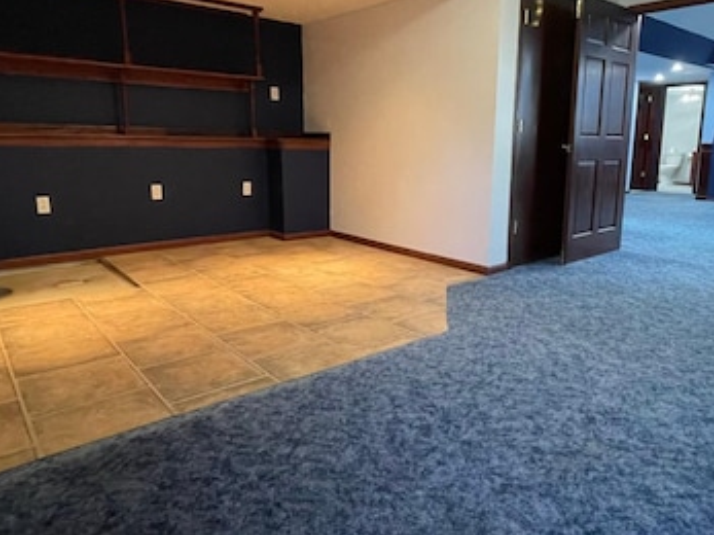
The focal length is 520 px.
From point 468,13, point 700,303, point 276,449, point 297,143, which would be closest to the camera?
point 276,449

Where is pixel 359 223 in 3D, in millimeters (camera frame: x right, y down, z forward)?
(50, -425, 4776)

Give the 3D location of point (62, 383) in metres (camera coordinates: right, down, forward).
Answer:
(-1.09, 0.43, 2.10)

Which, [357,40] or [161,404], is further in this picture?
[357,40]

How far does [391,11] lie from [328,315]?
2625mm

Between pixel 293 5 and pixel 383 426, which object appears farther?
pixel 293 5

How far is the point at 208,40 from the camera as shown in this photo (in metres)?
4.54

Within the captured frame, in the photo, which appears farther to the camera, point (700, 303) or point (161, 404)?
point (700, 303)

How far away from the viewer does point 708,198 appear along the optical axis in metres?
8.10

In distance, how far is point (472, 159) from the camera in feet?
11.6

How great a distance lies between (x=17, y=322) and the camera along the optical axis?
280 cm

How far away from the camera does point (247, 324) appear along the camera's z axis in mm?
2727

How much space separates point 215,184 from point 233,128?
0.62 metres

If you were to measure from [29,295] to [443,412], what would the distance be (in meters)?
2.66

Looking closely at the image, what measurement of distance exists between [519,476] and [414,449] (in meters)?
0.32

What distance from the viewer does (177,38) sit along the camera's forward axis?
441 centimetres

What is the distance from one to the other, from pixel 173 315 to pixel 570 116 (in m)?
2.93

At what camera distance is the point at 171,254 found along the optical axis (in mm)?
4394

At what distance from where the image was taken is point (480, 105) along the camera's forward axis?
341 centimetres

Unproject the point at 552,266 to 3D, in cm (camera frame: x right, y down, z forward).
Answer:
(149, -2, 377)

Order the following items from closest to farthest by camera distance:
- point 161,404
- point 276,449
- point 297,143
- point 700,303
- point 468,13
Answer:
point 276,449, point 161,404, point 700,303, point 468,13, point 297,143

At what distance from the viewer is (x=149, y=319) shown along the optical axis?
110 inches

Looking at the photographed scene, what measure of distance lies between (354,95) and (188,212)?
1780mm
